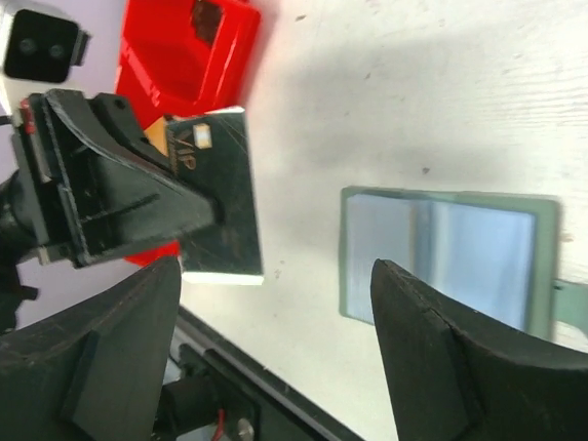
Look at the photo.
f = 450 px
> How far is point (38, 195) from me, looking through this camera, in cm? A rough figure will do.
24 cm
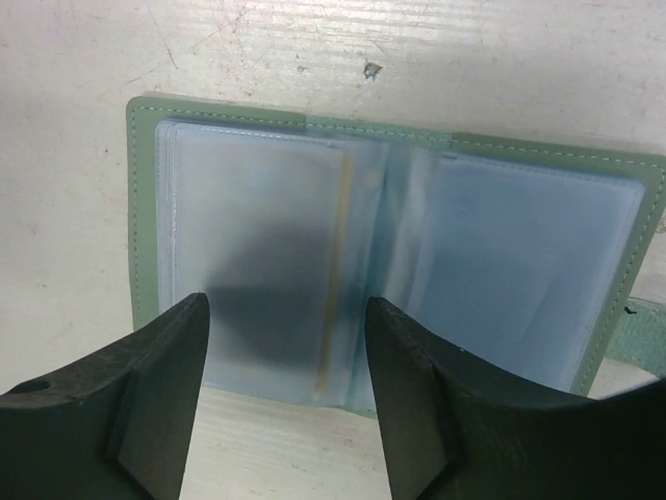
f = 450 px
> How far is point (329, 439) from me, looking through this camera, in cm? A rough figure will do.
18 cm
